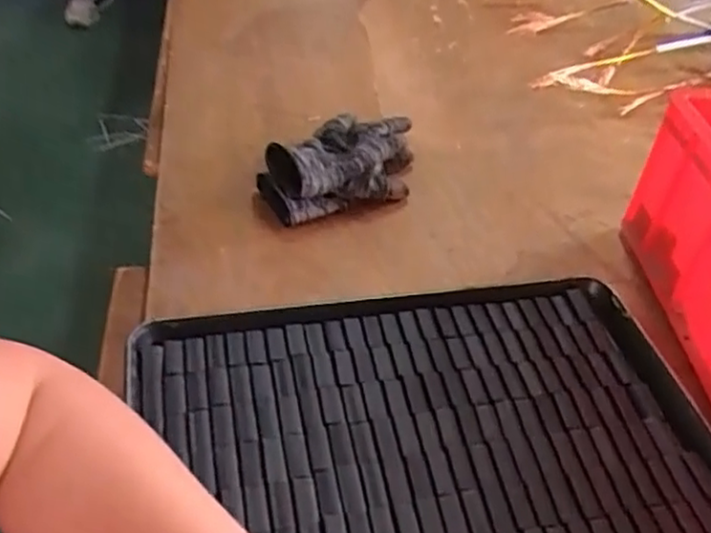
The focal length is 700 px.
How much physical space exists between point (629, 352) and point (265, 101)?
486mm

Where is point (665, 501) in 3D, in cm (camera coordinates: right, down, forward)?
(20.2, 15.3, 45.4)

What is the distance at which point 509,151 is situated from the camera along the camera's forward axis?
750 mm

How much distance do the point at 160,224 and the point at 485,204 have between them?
31.3cm

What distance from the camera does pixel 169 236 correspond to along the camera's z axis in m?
0.634

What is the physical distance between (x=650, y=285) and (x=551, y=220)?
4.22 inches

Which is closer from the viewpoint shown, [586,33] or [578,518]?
[578,518]

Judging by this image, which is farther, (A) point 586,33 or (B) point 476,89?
(A) point 586,33

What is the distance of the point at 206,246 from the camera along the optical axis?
62.0 centimetres

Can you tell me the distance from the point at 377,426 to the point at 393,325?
94mm

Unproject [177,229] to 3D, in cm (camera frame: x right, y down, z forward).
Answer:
(-16.3, -3.4, 63.9)

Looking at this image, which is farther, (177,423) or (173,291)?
(173,291)

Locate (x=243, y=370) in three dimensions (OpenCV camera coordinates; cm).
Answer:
(-8.1, 7.5, 50.2)

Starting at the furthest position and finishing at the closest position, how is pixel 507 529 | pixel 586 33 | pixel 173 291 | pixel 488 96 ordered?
pixel 586 33 → pixel 488 96 → pixel 173 291 → pixel 507 529

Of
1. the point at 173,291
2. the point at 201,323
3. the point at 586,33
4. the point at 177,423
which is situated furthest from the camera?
the point at 586,33

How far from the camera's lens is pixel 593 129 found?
85.1 centimetres

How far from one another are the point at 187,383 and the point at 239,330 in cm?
6.0

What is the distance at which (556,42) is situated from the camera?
1.040 m

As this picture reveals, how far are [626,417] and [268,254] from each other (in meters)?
0.314

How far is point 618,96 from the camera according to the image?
866mm

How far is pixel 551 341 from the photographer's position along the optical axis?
550 mm

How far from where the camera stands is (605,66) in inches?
37.24

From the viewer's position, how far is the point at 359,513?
0.427 metres
